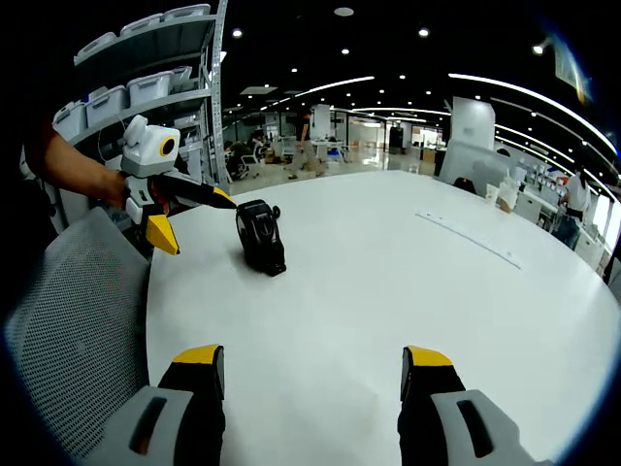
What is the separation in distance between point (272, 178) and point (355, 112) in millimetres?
3020

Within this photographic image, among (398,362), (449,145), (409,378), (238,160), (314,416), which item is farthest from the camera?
(238,160)

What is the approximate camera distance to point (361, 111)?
4397mm

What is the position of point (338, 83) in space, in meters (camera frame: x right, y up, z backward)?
(0.572, 3.730, -3.566)

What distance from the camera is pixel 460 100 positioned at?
2.90m

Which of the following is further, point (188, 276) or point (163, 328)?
point (188, 276)

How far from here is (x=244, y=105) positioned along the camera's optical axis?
13.918ft

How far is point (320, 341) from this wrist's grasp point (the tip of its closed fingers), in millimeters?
62

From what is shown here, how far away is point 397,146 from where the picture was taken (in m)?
4.40

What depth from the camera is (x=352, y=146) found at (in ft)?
15.06

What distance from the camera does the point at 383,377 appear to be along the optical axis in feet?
0.47

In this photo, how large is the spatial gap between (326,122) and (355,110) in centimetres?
86.7

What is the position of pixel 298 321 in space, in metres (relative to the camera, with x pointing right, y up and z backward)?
(-0.015, -0.077, -0.201)

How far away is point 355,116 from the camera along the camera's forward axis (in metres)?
4.47

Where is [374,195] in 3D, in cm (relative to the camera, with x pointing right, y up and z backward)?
(17.8, 14.9, -57.0)

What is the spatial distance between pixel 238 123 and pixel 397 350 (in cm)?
575.4

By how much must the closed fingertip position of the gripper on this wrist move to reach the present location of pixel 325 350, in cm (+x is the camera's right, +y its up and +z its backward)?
(0.7, -3.4, -4.6)

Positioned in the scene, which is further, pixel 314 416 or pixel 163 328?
pixel 163 328

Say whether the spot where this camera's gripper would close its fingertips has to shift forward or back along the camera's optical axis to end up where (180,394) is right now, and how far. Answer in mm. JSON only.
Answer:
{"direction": "back", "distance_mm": 72}

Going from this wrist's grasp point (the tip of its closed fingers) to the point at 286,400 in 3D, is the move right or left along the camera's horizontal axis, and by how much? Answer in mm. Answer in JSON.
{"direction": "left", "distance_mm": 25}

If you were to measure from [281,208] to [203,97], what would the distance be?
2.645 feet

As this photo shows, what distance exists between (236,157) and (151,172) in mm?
3666

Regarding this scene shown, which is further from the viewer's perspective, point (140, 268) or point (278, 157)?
point (278, 157)

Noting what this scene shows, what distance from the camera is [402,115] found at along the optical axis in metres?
4.23

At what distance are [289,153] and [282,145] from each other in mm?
289

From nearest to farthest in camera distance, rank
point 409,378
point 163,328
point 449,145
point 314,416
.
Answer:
point 409,378
point 314,416
point 163,328
point 449,145

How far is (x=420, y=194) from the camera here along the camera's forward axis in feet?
2.02
